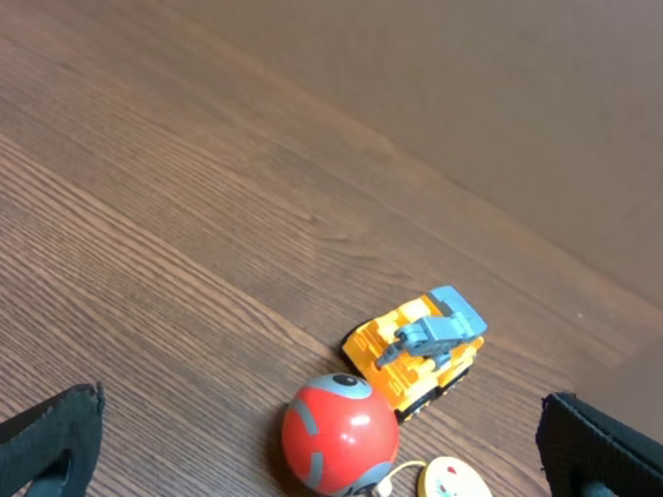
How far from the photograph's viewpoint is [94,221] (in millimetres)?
291

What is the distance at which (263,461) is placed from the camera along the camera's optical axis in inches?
9.09

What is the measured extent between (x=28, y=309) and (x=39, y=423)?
7.60 inches

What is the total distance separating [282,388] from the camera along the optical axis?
0.266 meters

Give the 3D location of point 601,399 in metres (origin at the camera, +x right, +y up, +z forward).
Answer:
(0.213, -0.120, 0.354)

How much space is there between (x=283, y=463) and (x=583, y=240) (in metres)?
0.512

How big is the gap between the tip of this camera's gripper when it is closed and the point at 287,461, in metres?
0.139

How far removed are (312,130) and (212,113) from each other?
0.122 m

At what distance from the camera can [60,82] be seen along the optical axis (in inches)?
15.01

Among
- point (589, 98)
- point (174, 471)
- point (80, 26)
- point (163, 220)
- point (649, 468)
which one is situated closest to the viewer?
point (649, 468)

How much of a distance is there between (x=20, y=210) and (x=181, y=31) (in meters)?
0.382

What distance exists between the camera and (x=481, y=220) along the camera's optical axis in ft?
1.799

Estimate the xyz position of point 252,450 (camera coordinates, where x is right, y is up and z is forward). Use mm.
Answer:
(-42, -106, 232)

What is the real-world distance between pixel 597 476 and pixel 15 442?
0.096 m

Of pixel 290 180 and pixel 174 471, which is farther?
pixel 290 180

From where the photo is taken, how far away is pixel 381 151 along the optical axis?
0.565 metres

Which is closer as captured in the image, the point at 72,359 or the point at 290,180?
the point at 72,359

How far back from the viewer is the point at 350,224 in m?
0.421

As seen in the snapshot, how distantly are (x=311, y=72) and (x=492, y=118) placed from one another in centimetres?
23.5

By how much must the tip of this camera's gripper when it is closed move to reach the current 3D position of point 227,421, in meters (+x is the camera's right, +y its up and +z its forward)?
(-0.053, -0.058, 0.142)

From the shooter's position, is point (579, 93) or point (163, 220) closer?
point (163, 220)

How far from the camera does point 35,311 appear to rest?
233 millimetres

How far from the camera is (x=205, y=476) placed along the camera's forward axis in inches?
8.42

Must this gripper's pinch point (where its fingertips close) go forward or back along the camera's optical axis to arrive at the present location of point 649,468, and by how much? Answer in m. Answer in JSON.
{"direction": "back", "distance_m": 0.030}

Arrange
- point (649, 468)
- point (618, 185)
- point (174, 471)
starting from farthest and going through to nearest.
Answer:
point (618, 185)
point (174, 471)
point (649, 468)

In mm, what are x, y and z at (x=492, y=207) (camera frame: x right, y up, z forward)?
(210, 53, 590)

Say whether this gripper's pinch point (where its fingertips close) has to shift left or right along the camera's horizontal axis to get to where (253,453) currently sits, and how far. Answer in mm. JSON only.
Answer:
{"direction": "left", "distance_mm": 38}
